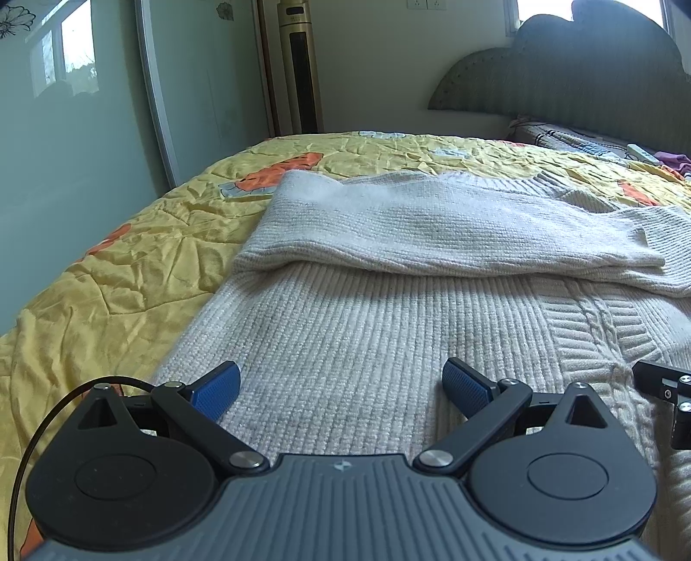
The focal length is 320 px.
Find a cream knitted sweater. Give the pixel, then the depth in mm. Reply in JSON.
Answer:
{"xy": [366, 328], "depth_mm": 174}

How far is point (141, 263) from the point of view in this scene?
10.43 inches

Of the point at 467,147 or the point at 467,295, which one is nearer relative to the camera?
the point at 467,295

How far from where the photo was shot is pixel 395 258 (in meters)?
0.205

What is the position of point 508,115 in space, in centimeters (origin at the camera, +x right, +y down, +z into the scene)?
(76.5, -78.8, 118.3)

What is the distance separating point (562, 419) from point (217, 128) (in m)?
1.233

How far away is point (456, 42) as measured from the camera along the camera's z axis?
1047mm

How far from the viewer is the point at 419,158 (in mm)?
469

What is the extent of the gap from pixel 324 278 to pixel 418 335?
0.071 metres

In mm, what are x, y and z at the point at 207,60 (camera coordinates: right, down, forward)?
(-472, -797, 858)

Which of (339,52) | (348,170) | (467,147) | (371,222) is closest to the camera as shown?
(371,222)

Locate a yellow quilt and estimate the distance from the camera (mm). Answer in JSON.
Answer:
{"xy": [108, 276], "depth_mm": 252}

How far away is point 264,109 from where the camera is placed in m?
1.332

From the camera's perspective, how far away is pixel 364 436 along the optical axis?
4.83 inches

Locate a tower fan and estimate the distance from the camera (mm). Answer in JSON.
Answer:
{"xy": [300, 69], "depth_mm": 1078}

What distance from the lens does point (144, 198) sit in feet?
2.484

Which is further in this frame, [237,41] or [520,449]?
[237,41]

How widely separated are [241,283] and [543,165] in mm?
523

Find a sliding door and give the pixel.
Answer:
(64, 108)

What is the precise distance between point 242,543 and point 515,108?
162.5 cm

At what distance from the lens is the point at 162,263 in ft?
0.857
